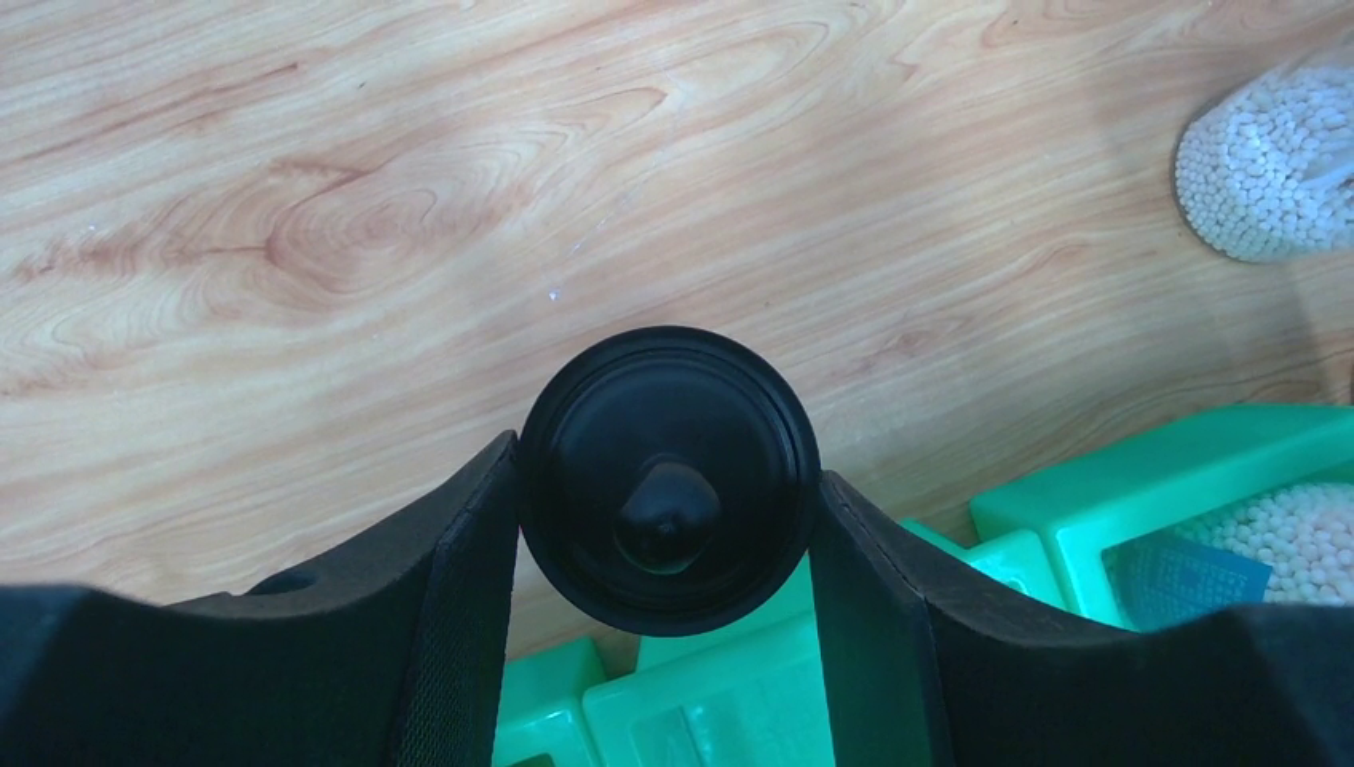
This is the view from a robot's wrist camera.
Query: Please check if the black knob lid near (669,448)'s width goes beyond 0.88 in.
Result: yes
